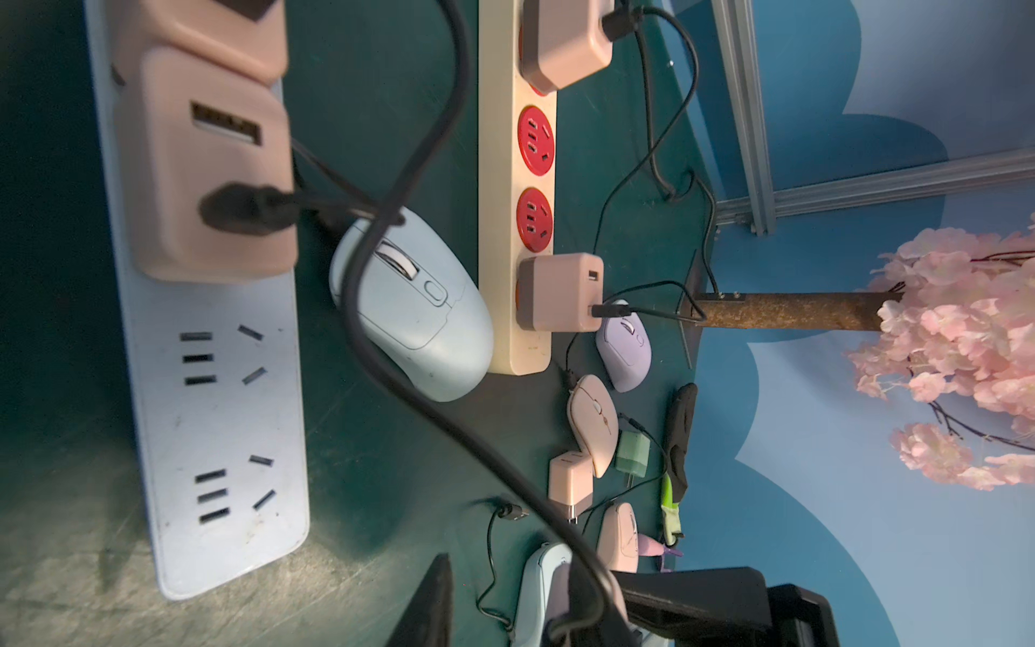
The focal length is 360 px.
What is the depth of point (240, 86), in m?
0.078
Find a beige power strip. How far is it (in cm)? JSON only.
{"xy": [508, 95], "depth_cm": 20.6}
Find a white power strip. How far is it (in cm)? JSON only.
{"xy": [210, 338], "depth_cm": 11.3}
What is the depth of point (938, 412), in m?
0.472
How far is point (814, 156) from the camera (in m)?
0.592
